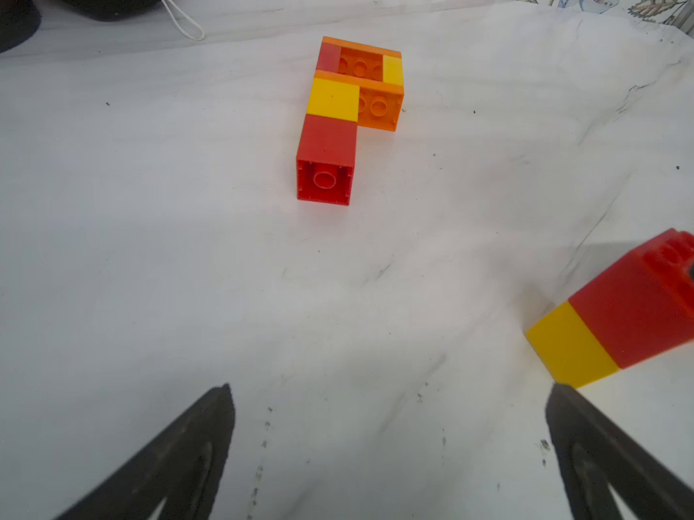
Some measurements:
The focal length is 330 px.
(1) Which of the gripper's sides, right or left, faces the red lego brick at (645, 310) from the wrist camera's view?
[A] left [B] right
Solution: [B]
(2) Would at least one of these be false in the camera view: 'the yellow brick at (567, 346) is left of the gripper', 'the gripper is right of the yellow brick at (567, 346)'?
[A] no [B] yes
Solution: [B]
